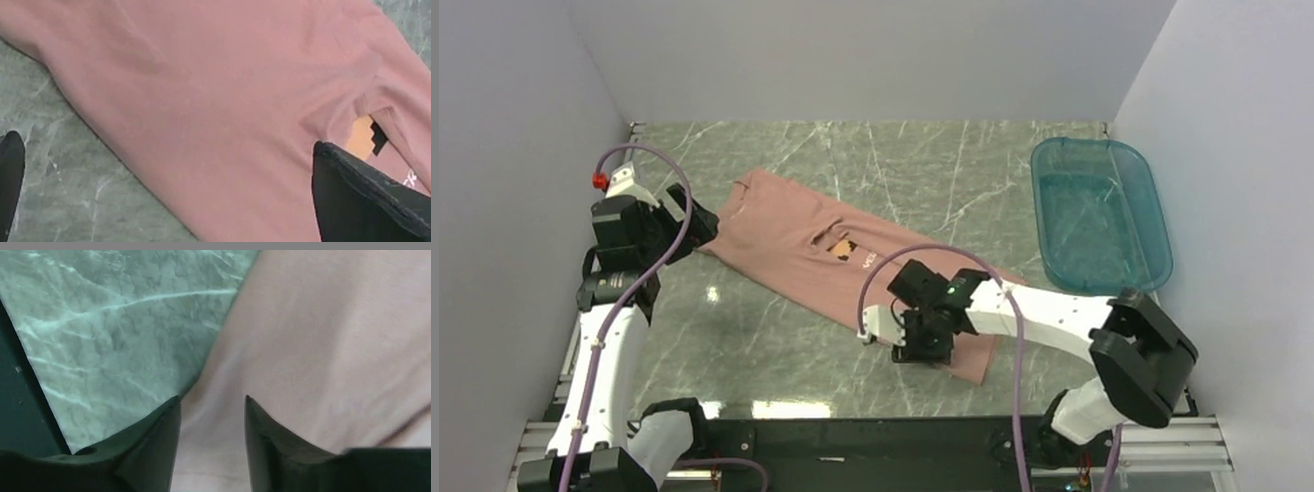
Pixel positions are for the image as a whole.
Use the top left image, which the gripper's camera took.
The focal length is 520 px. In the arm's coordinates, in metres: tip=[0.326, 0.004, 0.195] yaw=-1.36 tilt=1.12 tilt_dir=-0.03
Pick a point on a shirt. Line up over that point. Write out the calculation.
Shirt: pixel (215, 33)
Going straight down, the gripper lands at: (41, 165)
Gap right in the image: about 0.115 m
Gap up in the image: about 0.097 m
Image right, in the arm's axes = (cos(yaw), sin(yaw)) = (cos(-1.36), sin(-1.36)) = (0.209, -0.978)
Image up, in the arm's axes = (-sin(yaw), cos(yaw)) = (0.978, 0.209)
Move = gap right * image right + gap up * image up = 0.115 * (0.209, -0.978) + 0.097 * (0.978, 0.209) = (0.119, -0.092) m
New position = tip + move = (0.326, 0.004) + (0.119, -0.092) = (0.445, -0.088) m
Distance to move = sqrt(0.119^2 + (-0.092)^2) = 0.150 m
Lined up to begin with (within 0.02 m)? 0.150 >= 0.02, so no
